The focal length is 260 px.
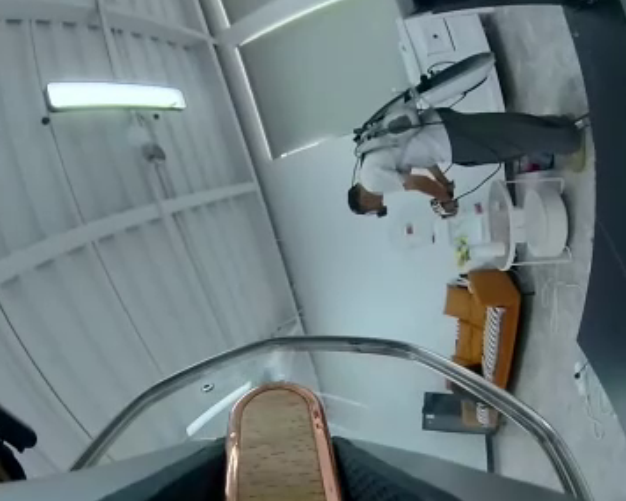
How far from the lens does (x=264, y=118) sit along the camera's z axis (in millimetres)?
3158

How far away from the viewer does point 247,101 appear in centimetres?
315.4

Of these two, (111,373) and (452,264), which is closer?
(111,373)

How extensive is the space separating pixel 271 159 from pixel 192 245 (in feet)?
4.95

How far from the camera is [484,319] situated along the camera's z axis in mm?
2519

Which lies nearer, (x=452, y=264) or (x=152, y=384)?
(x=152, y=384)

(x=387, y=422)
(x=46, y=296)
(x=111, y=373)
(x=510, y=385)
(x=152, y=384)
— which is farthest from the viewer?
(x=387, y=422)

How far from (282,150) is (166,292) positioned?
211.6 cm

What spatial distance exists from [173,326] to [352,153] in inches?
97.48

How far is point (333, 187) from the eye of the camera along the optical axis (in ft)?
10.04

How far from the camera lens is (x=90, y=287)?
1.43 meters

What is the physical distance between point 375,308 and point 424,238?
1093 millimetres

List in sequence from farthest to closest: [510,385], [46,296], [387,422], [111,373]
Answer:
1. [387,422]
2. [510,385]
3. [111,373]
4. [46,296]

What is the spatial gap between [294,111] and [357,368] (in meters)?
3.45

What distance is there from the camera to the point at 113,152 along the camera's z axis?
176.6 cm

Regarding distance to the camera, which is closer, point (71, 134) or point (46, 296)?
point (46, 296)

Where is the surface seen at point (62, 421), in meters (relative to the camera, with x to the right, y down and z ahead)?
(-1.548, 0.968, 0.984)

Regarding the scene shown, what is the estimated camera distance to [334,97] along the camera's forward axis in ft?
9.22

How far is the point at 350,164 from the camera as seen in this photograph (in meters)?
2.92

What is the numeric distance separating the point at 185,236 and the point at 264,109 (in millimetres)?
1860

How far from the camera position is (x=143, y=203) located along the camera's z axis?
196.6 centimetres

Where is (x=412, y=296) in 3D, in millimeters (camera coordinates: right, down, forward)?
(1169, 502, 3014)

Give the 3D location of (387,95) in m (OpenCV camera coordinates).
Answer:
(0.762, -1.583, 2.612)
